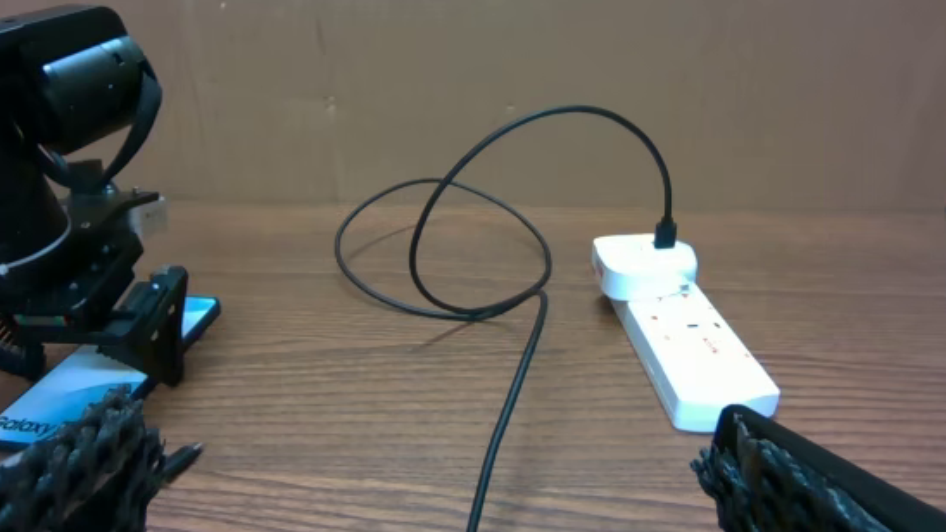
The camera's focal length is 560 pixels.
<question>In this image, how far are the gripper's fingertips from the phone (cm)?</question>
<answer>~37 centimeters</answer>
